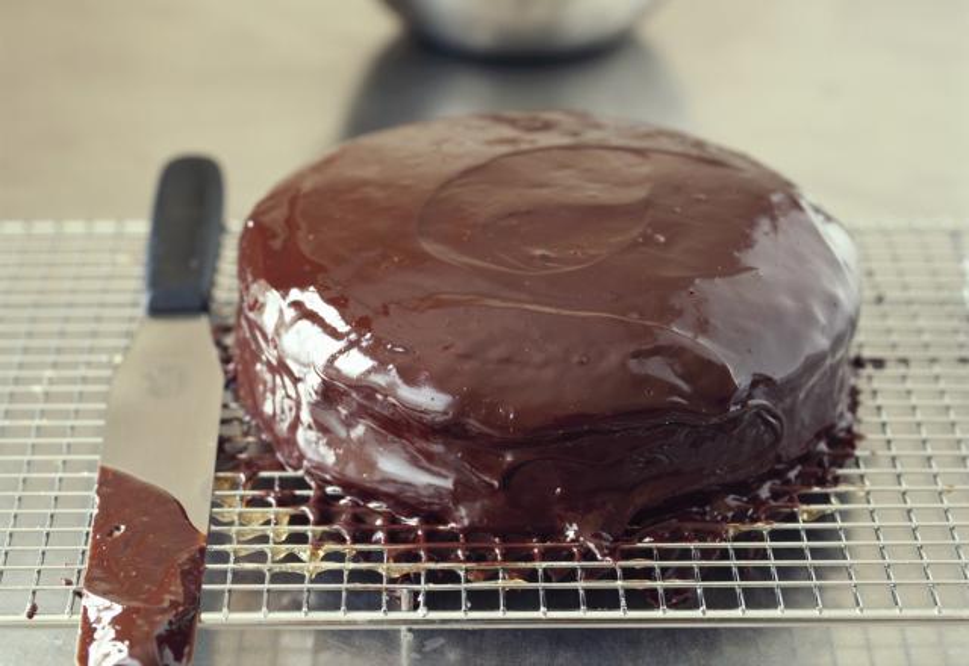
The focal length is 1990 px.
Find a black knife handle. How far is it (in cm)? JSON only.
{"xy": [185, 236], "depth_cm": 85.6}
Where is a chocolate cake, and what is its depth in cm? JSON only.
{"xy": [544, 321], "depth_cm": 72.4}
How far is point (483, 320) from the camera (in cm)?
72.5
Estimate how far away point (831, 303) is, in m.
0.77
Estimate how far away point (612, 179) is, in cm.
79.3
